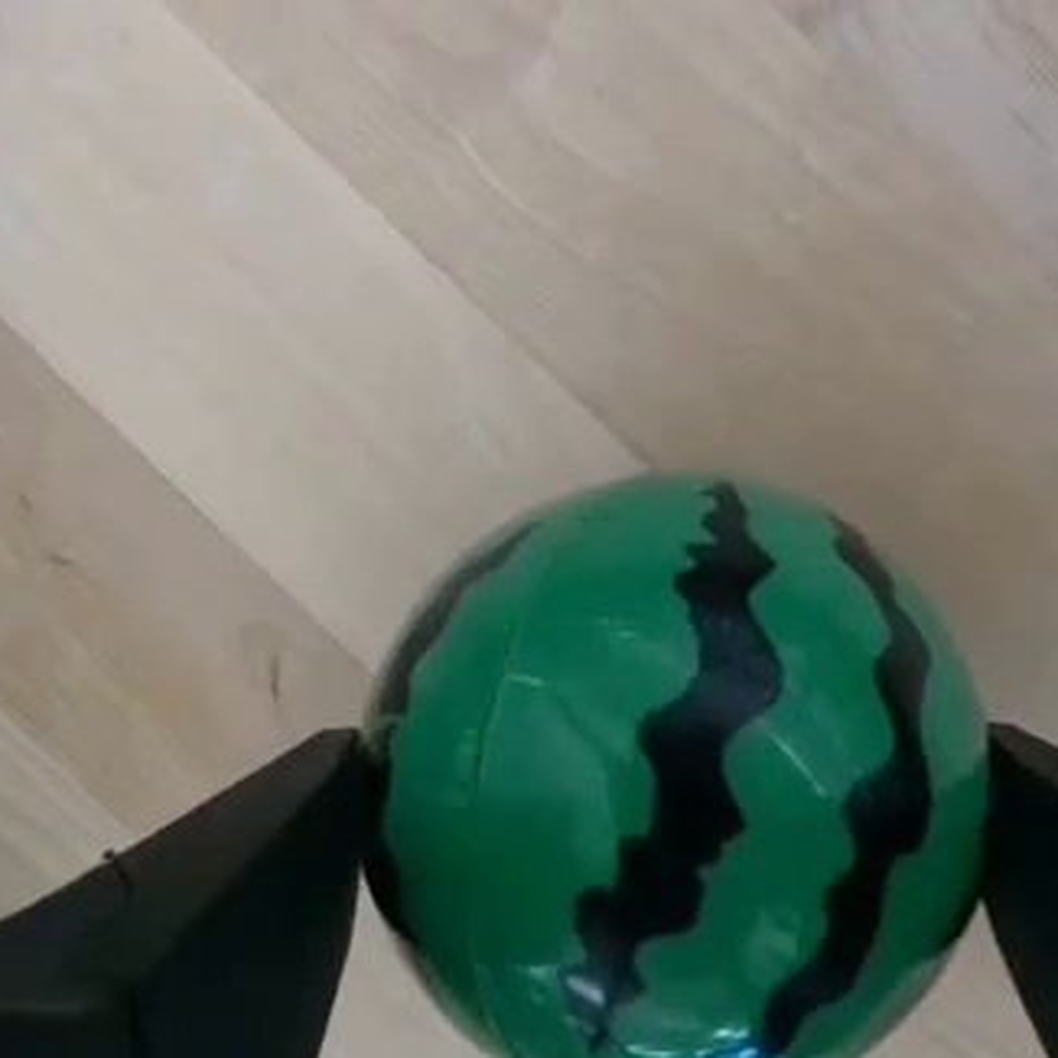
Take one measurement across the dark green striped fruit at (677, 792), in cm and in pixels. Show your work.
Physical size ≈ 5.2 cm
Opposite edges: (412, 955), (943, 631)
Apparent size = √((943 - 412)² + (955 - 631)²) = 622 px
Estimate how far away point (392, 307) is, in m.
0.129
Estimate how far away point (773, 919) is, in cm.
7.7
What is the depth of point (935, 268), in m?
0.116
